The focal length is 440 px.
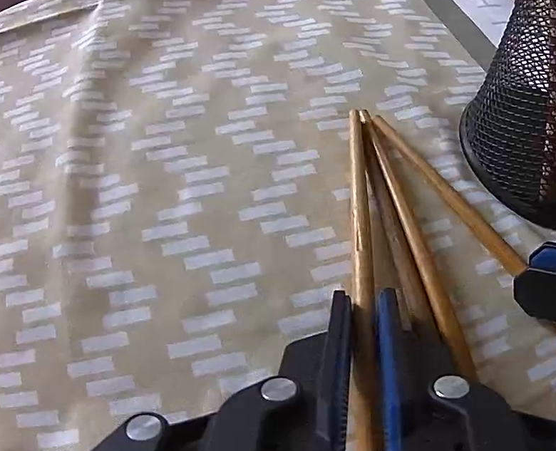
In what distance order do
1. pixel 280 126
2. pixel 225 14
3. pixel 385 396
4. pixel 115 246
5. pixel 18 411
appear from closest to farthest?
pixel 385 396, pixel 18 411, pixel 115 246, pixel 280 126, pixel 225 14

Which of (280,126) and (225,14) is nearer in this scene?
(280,126)

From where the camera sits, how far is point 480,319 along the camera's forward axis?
0.128m

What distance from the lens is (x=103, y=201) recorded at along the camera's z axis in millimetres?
152

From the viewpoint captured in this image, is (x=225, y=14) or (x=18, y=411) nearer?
(x=18, y=411)

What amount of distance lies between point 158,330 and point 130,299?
1.4 centimetres

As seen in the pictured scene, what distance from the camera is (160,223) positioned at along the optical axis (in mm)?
148

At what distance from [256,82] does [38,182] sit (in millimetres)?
102

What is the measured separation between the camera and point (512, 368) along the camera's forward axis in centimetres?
11.8

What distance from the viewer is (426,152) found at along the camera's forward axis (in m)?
0.164

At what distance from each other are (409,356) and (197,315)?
0.066m

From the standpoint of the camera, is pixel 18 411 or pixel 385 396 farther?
pixel 18 411

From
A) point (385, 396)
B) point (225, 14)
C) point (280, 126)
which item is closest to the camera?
point (385, 396)

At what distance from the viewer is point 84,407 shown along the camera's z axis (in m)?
0.114

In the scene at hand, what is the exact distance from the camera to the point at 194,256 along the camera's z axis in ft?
0.464

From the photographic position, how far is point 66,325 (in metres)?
0.127

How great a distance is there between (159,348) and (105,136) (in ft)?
0.297

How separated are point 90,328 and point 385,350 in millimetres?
90

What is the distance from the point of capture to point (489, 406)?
6.9cm

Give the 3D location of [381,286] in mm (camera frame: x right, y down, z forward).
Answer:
(32, 20, 135)

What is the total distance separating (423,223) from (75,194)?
12.8cm

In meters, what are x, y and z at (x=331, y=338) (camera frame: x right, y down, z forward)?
(0.012, 0.026, 0.099)

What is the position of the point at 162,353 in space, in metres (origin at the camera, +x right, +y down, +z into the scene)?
(-0.035, 0.038, 0.124)
